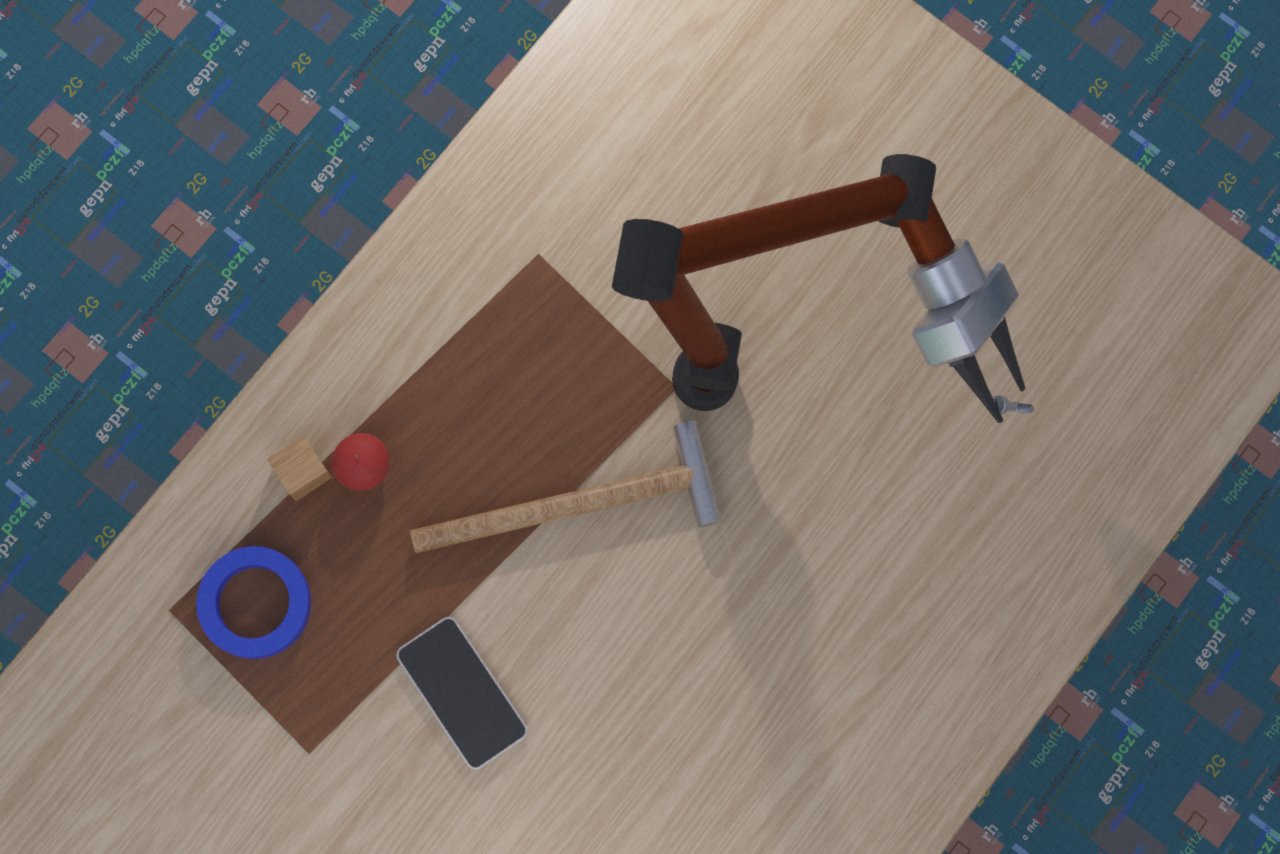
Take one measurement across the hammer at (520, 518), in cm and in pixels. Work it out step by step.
Real span ≈ 31.9 cm
Opposite edges: (413, 546), (709, 470)
Span in the image = √((709 - 413)² + (546 - 470)²) = 306 px
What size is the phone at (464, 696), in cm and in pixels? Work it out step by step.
Real span ≈ 14.7 cm
Opposite edges: (422, 633), (501, 752)
Span in the image = √((501 - 422)² + (752 - 633)²) = 143 px
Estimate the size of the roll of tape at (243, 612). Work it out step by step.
Real span ≈ 11.4 cm
Opposite edges: (214, 643), (293, 563)
Span in the image = √((293 - 214)² + (643 - 563)²) = 112 px
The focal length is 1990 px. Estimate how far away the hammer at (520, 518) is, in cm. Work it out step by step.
Distance from the camera = focal length · real span / span in the image = 1990 · 31.9 / 306 = 207.5 cm
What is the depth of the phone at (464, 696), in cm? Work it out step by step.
Distance from the camera = focal length · real span / span in the image = 1990 · 14.7 / 143 = 204.6 cm
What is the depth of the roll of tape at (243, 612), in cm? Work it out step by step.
Distance from the camera = focal length · real span / span in the image = 1990 · 11.4 / 112 = 202.6 cm
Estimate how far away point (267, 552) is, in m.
2.053
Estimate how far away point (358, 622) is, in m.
2.066
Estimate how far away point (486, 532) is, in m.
2.067
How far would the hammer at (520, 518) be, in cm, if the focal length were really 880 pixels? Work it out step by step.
Distance from the camera = focal length · real span / span in the image = 880 · 31.9 / 306 = 91.7 cm
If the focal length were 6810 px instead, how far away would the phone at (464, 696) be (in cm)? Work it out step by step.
Distance from the camera = focal length · real span / span in the image = 6810 · 14.7 / 143 = 700.0 cm
